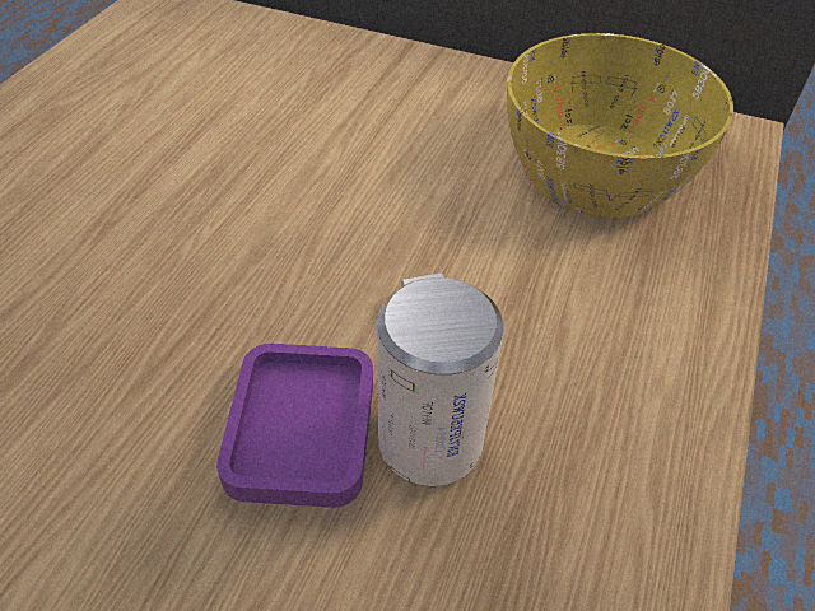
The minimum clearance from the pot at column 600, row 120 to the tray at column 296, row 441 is 22 cm.
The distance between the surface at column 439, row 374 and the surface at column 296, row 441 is 14 cm.
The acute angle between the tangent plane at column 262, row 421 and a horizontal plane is 0°.
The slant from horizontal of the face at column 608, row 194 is 72°.
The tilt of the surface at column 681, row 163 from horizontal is 85°.
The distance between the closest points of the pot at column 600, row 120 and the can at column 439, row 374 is 20 cm.
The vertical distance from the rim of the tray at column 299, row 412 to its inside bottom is 1 cm.
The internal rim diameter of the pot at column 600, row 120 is 17 cm.
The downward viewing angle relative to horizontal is 48°.
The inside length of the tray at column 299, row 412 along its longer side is 9 cm.
